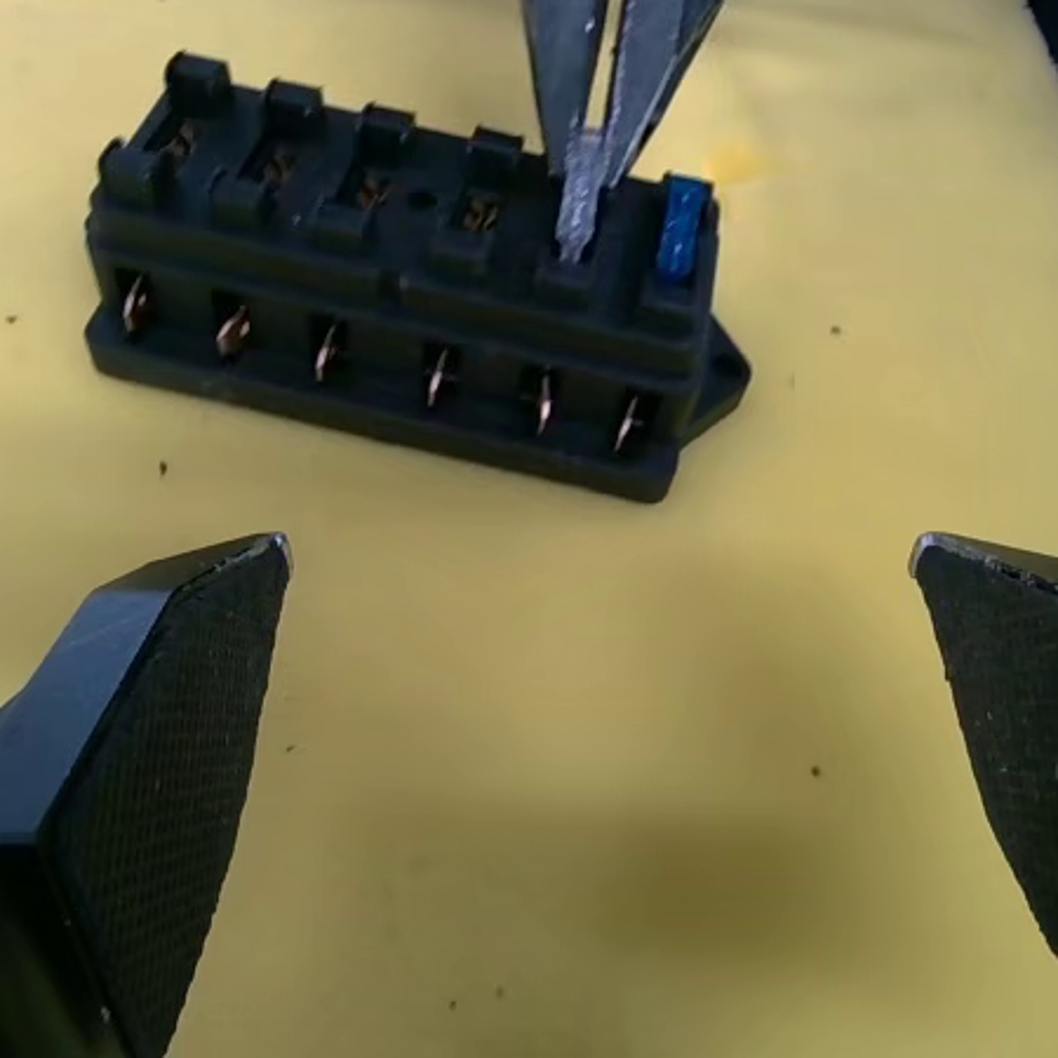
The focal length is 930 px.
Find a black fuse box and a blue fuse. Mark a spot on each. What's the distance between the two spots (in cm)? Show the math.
Black fuse box: at (311, 259), depth ≈ 13.3 cm
Blue fuse: at (687, 193), depth ≈ 13.4 cm
Difference in the image plane ≈ 5.5 cm
Depth difference = 13.4 − 13.3 = 0.1 cm
Total distance = √(difference in the image plane² + depth difference²) = √(5.5² + 0.1²) = 5.5 cm
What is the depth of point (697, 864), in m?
0.114
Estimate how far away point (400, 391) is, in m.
0.145
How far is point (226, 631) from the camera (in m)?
0.086
